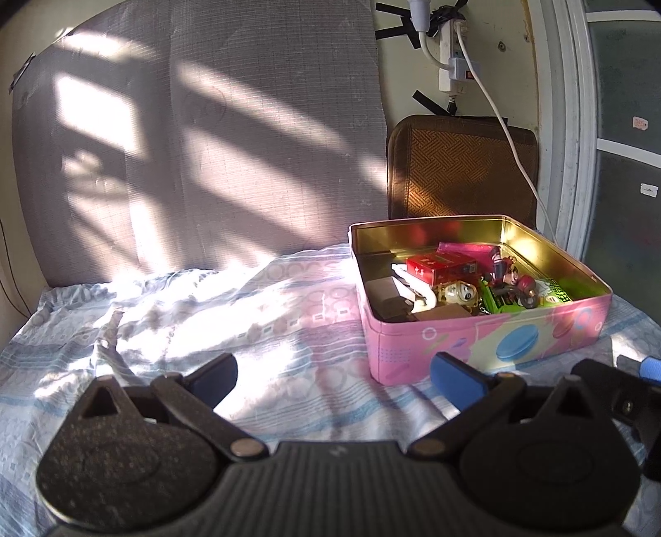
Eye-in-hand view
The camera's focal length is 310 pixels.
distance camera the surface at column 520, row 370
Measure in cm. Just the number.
26.8
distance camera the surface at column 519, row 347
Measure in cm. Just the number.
26.5
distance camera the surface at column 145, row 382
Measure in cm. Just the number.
28.7
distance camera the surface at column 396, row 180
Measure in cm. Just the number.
51.1
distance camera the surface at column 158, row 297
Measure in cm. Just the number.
46.3
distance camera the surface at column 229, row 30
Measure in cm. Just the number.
34.7
